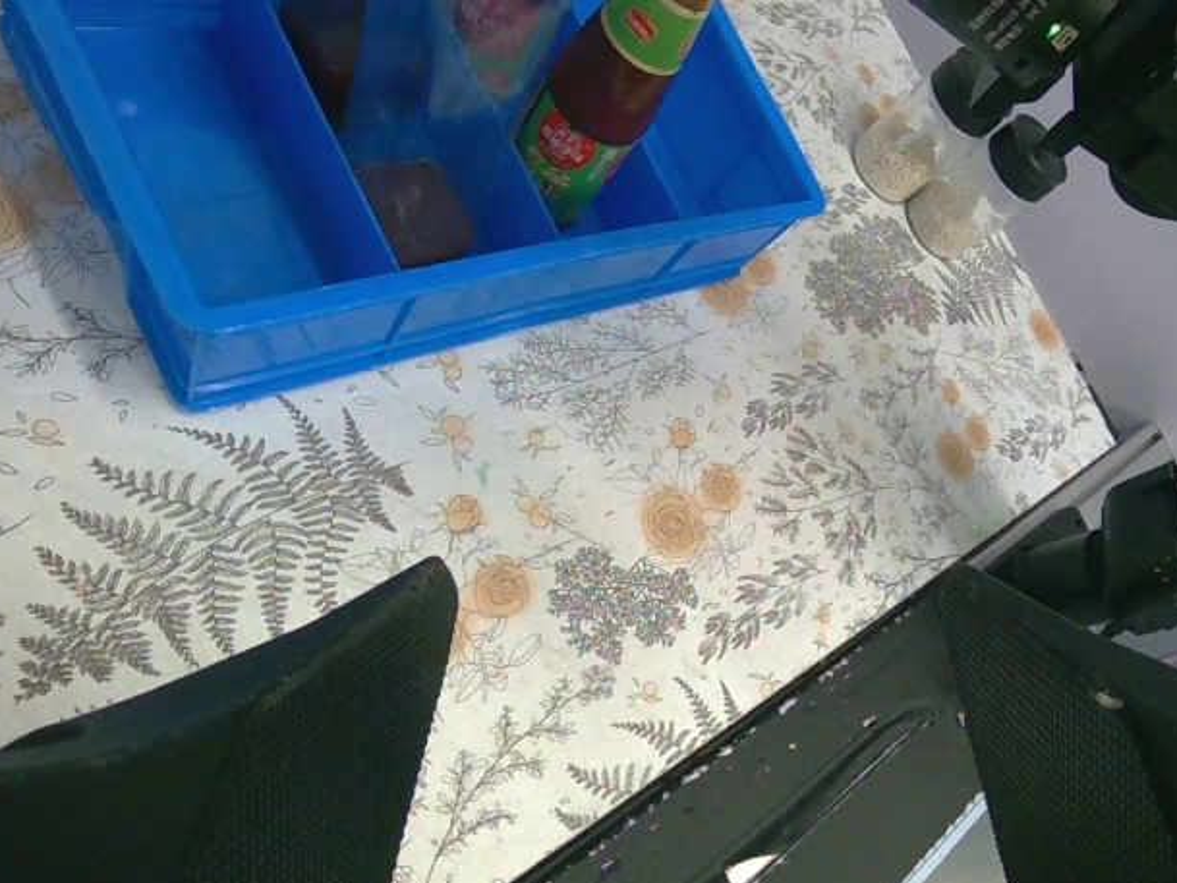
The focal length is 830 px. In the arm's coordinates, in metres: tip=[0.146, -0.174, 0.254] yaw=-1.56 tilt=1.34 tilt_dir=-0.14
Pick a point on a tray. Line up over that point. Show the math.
Tray: pixel (182, 169)
Going straight down, the gripper lands at: (384, 727)
Gap right in the image: about -0.127 m
Gap up in the image: about 0.229 m
Image right, in the arm's axes = (cos(yaw), sin(yaw)) = (cos(-1.56), sin(-1.56)) = (0.011, -1.000)
Image up, in the arm's axes = (-sin(yaw), cos(yaw)) = (1.000, 0.011)
Move = gap right * image right + gap up * image up = -0.127 * (0.011, -1.000) + 0.229 * (1.000, 0.011) = (0.228, 0.130) m
Goal = tip + move = (0.146, -0.174) + (0.228, 0.130) = (0.374, -0.044) m
Length of the move = sqrt(0.228^2 + 0.130^2) = 0.262 m
Lined up before the move (within 0.02 m)? 0.262 >= 0.02, so no
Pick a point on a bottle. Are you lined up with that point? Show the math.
Bottle: pixel (592, 111)
Going straight down, the gripper lands at: (384, 727)
Gap right in the image: about 0.027 m
Gap up in the image: about 0.266 m
Image right, in the arm's axes = (cos(yaw), sin(yaw)) = (cos(-1.56), sin(-1.56)) = (0.011, -1.000)
Image up, in the arm's axes = (-sin(yaw), cos(yaw)) = (1.000, 0.011)
Move = gap right * image right + gap up * image up = 0.027 * (0.011, -1.000) + 0.266 * (1.000, 0.011) = (0.266, -0.024) m
Goal = tip + move = (0.146, -0.174) + (0.266, -0.024) = (0.412, -0.198) m
Length of the move = sqrt(0.266^2 + (-0.024)^2) = 0.267 m
Lined up (within 0.02 m)? 0.267 >= 0.02, so no
